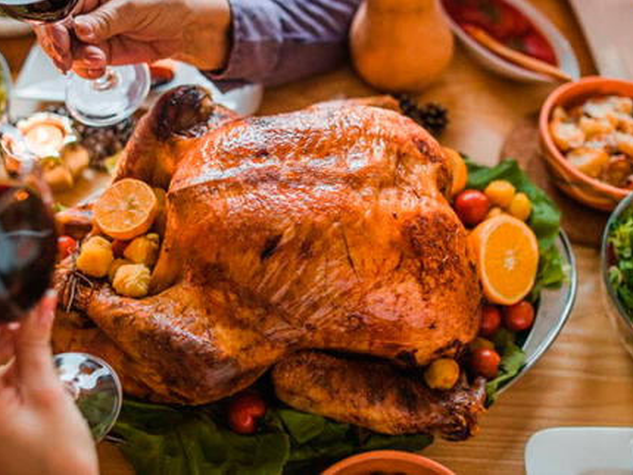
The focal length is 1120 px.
**How broad is the roasted whole turkey? [inches] A rough figure will do. Tell me briefly.**
Probably around 11 inches.

**Give me the range from the camera to the roasted whole turkey. [inches] A rough figure will do. Tell me briefly.**
Depth: 31 inches.

**How far are the dinner plate at 184,75 and the roasted whole turkey at 292,266 from each other? [inches] A rough figure will do. Answer in a sentence.**
My estimate is 12 inches.

**Give me the depth of the dinner plate at 184,75. [inches] A rough figure will do. Answer in a sentence.**
The dinner plate at 184,75 sits about 41 inches away.

